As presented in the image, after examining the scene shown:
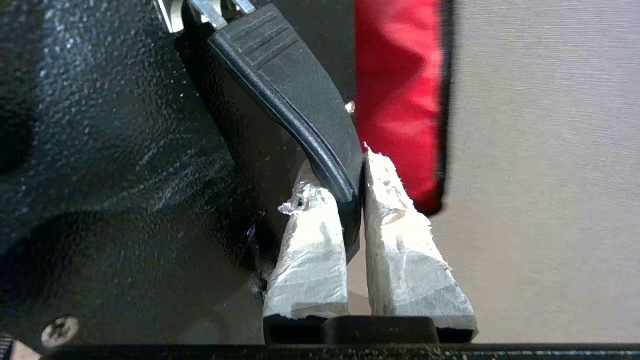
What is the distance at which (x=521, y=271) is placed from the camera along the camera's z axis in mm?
291

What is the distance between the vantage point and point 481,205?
274 mm

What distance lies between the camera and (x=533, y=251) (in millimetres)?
274

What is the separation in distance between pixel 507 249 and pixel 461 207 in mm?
55

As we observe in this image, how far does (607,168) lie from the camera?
0.699 feet

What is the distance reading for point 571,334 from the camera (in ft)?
0.99

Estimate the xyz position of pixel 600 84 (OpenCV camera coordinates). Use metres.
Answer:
(0.168, -0.059, 0.191)

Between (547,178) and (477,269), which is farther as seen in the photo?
(477,269)

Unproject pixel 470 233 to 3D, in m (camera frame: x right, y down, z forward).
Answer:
(0.138, 0.047, 0.296)

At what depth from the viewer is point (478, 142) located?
9.71 inches

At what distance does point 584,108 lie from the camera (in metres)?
0.20

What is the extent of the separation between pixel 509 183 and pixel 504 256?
79mm

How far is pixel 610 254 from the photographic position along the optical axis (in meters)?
0.24

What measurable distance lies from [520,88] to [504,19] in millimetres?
46

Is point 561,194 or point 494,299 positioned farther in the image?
point 494,299

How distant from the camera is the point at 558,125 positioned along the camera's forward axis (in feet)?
0.70

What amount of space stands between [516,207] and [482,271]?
84 millimetres

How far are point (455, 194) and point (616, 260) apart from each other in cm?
12.4

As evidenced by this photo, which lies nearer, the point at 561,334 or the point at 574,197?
the point at 574,197

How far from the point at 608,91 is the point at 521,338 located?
0.869 feet

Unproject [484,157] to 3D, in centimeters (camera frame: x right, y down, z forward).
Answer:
(12.8, -1.9, 25.1)
